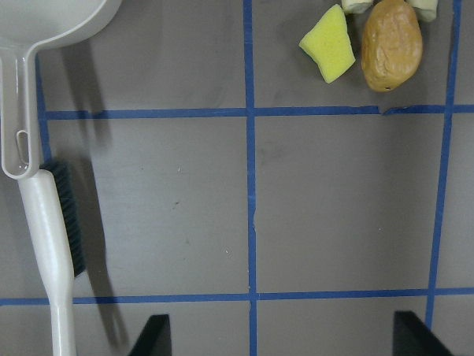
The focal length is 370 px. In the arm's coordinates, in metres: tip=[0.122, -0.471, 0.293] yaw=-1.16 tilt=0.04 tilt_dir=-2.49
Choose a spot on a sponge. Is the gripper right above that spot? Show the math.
Sponge: at (326, 42)
Where the gripper would land: (262, 201)
Offset right in the picture ≈ 0.070 m
Offset up in the picture ≈ 0.177 m
Picture right, in the arm's axes = (cos(yaw), sin(yaw)) = (cos(-1.16), sin(-1.16)) = (0.399, -0.917)
Picture up, in the arm's axes = (-sin(yaw), cos(yaw)) = (0.917, 0.399)
Move = offset right × picture right + offset up × picture up = 0.070 × (0.399, -0.917) + 0.177 × (0.917, 0.399) = (0.190, 0.006) m
New position = tip + move = (0.122, -0.471) + (0.190, 0.006) = (0.312, -0.465) m
Distance to move = √(0.190² + 0.006²) = 0.190 m
Lined up (within 0.02 m)? 0.190 ≥ 0.02, so no
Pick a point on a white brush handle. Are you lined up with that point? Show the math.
White brush handle: at (39, 193)
Where the gripper would land: (262, 201)
Offset right in the picture ≈ -0.237 m
Offset up in the picture ≈ 0.028 m
Picture right, in the arm's axes = (cos(yaw), sin(yaw)) = (cos(-1.16), sin(-1.16)) = (0.399, -0.917)
Picture up, in the arm's axes = (-sin(yaw), cos(yaw)) = (0.917, 0.399)
Move = offset right × picture right + offset up × picture up = -0.237 × (0.399, -0.917) + 0.028 × (0.917, 0.399) = (-0.069, 0.229) m
New position = tip + move = (0.122, -0.471) + (-0.069, 0.229) = (0.053, -0.242) m
Distance to move = √((-0.069)² + 0.229²) = 0.239 m
Lined up (within 0.02 m)? 0.239 ≥ 0.02, so no
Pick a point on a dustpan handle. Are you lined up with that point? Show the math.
Dustpan handle: at (20, 135)
Where the gripper would land: (262, 201)
Offset right in the picture ≈ -0.236 m
Offset up in the picture ≈ 0.087 m
Picture right, in the arm's axes = (cos(yaw), sin(yaw)) = (cos(-1.16), sin(-1.16)) = (0.399, -0.917)
Picture up, in the arm's axes = (-sin(yaw), cos(yaw)) = (0.917, 0.399)
Move = offset right × picture right + offset up × picture up = -0.236 × (0.399, -0.917) + 0.087 × (0.917, 0.399) = (-0.014, 0.251) m
New position = tip + move = (0.122, -0.471) + (-0.014, 0.251) = (0.108, -0.220) m
Distance to move = √((-0.014)² + 0.251²) = 0.251 m
Lined up (within 0.02 m)? 0.251 ≥ 0.02, so no
